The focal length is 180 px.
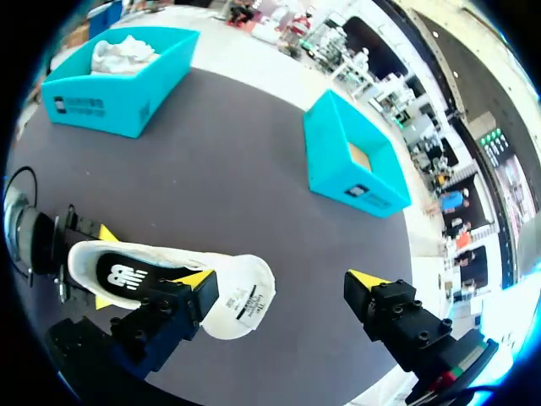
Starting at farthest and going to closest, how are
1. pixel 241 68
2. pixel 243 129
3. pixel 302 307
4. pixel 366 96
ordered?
pixel 366 96
pixel 241 68
pixel 243 129
pixel 302 307

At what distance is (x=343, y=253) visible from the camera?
0.43m

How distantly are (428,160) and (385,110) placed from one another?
2338 mm

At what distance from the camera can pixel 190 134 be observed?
0.31m

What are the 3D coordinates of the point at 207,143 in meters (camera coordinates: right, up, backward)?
(-0.154, 0.133, -0.327)

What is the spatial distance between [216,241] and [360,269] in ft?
1.27

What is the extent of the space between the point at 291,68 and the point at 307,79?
38.7cm

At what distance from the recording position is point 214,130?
34.5 centimetres

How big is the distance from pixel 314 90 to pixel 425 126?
191.79 inches

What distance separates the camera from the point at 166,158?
27.1 centimetres

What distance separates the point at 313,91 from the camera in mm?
2650

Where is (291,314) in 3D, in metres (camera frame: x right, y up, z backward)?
(0.017, -0.205, -0.301)

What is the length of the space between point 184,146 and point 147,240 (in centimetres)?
19.1

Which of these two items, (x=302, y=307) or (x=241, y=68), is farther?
(x=241, y=68)

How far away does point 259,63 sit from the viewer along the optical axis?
2.19 metres

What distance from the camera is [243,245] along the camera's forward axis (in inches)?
11.87

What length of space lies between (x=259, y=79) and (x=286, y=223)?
248.1 cm

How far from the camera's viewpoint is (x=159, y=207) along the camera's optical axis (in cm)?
24.2

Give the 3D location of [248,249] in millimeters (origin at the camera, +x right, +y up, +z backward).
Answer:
(-59, -74, -305)

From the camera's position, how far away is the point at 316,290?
0.35 metres

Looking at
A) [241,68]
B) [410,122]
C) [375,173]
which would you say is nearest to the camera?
[375,173]

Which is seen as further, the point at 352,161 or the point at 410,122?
the point at 410,122

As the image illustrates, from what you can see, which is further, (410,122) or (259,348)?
(410,122)
